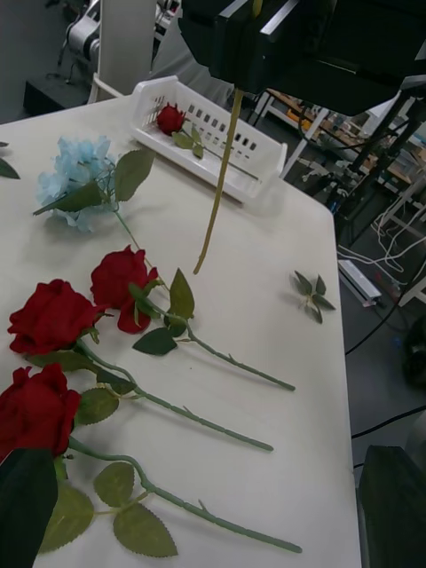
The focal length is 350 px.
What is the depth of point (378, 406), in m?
1.74
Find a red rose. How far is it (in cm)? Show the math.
Pixel: (171, 116)
Endpoints: (160, 130), (179, 110)
Size in pixels = sqrt((179 - 160)**2 + (130 - 110)**2) = 28 px
Real size ~ 7.0 cm
Depth = focal length * real size / size in pixels = 350 * 7.0 / 28 = 87.5 cm
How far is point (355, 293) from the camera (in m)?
2.49
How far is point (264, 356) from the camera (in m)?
0.51
